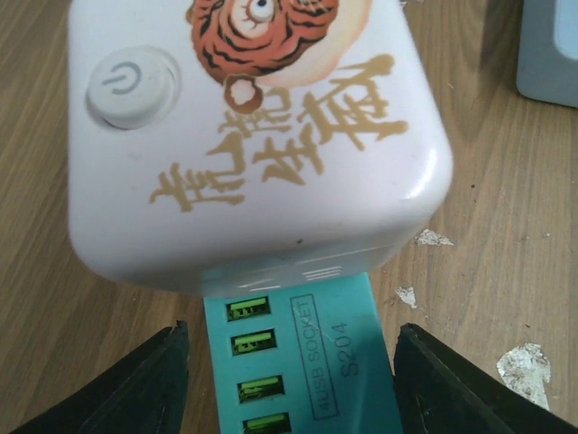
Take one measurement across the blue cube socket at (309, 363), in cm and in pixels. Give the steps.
Actual size: about 4.7 cm
Edges: (214, 379), (385, 352)
Size in pixels = sqrt((385 - 214)^2 + (379 - 352)^2) = 173 px
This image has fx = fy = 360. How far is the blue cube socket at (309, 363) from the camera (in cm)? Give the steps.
Depth = focal length * actual size / size in pixels = 360 * 4.7 / 173 = 9.8 cm
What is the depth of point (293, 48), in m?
0.053
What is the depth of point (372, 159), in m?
0.048
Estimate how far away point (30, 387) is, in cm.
12.5
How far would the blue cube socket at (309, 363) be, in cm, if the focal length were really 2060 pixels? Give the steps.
Depth = focal length * actual size / size in pixels = 2060 * 4.7 / 173 = 56.0 cm
